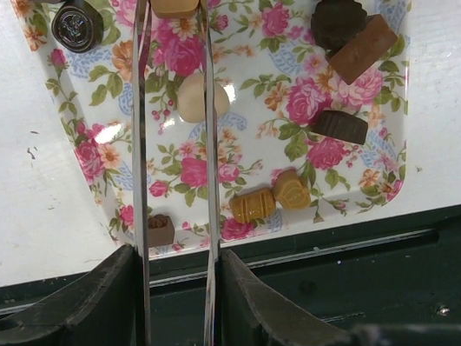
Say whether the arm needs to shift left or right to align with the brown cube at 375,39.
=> right
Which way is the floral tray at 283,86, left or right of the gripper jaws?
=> right
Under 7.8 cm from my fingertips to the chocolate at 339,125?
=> no
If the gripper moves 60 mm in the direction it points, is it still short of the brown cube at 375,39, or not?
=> yes
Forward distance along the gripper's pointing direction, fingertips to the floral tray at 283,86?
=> approximately 0.135 m
